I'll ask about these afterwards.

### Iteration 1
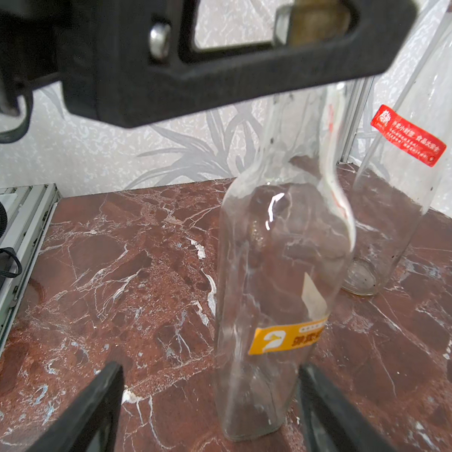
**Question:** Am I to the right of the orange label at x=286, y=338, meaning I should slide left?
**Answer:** No.


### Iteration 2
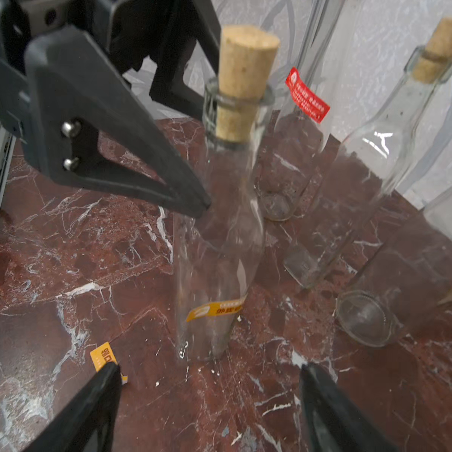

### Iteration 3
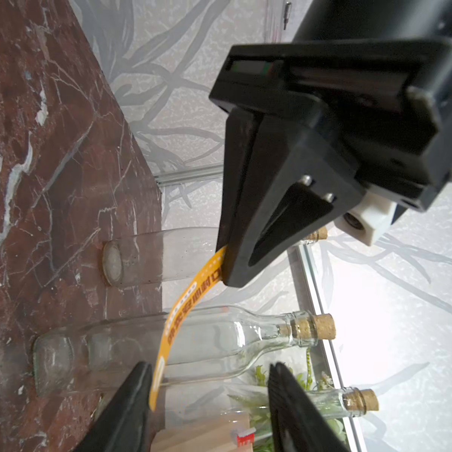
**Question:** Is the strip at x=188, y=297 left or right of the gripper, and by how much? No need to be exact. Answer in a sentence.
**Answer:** The left-right offset of the strip at x=188, y=297 with respect to the end effector is 0.01 m left.

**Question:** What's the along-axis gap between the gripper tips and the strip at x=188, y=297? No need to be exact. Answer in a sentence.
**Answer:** Only counting the approach direction, the strip at x=188, y=297 is forward of the fingertip plane by 0.03 m.


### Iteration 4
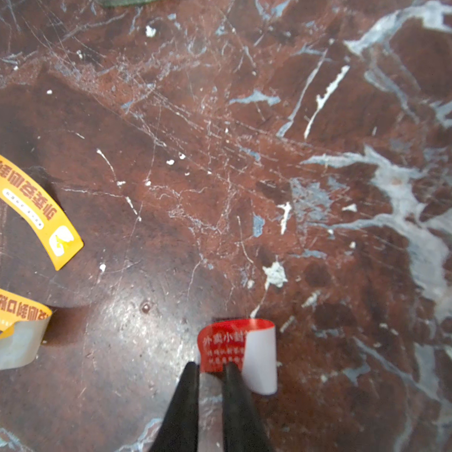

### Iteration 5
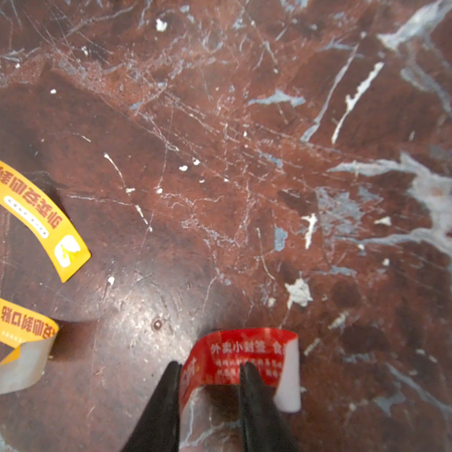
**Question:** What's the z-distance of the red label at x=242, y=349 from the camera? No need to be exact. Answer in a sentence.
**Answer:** Along the camera's viewing axis, the red label at x=242, y=349 is 0.10 m out.


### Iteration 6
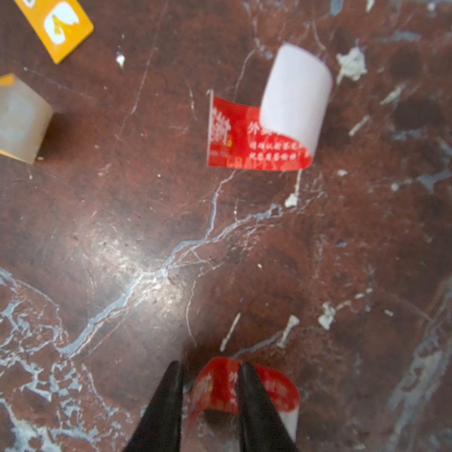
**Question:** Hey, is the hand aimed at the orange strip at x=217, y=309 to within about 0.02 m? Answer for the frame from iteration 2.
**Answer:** No.

